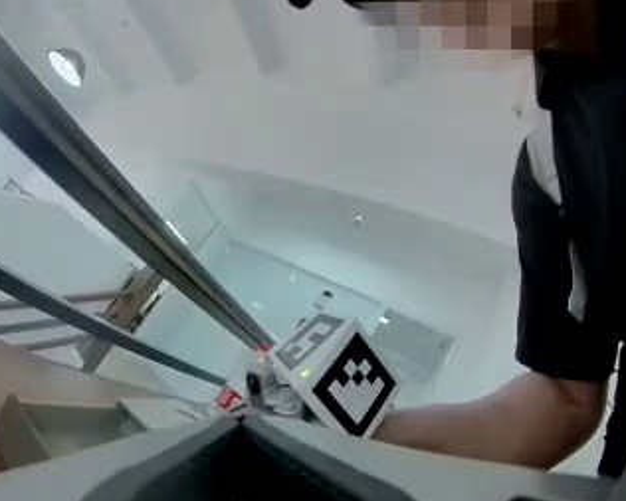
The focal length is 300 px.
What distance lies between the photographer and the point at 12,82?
23.0 cm

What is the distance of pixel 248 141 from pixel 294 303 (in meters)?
2.17

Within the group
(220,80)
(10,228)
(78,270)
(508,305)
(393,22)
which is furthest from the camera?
(220,80)

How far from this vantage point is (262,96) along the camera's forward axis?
3.10 meters

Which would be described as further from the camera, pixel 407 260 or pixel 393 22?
pixel 407 260

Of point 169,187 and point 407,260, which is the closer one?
point 169,187

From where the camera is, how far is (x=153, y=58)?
3537 mm

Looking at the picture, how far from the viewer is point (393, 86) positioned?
2.73 m

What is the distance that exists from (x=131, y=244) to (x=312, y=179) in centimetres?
190.7

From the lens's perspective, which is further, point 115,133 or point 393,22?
point 115,133

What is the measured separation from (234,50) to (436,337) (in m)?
4.33

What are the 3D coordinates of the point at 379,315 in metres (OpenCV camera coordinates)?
(0.832, 0.791, 3.681)

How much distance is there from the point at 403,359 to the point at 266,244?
2496 mm

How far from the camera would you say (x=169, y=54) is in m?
3.45

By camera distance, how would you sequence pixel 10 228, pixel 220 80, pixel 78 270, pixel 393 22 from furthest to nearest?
pixel 220 80 > pixel 393 22 > pixel 78 270 > pixel 10 228

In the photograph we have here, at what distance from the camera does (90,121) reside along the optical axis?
4287mm

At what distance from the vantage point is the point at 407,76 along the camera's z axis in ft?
9.10

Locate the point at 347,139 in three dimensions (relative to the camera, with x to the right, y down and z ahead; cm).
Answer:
(29.9, -90.1, 243.1)

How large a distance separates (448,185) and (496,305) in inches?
81.83

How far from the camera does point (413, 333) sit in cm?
376.3

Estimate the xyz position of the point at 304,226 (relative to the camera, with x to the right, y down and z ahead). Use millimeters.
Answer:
(-127, -357, 4490)

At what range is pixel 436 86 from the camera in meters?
2.63

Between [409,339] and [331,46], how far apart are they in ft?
11.33
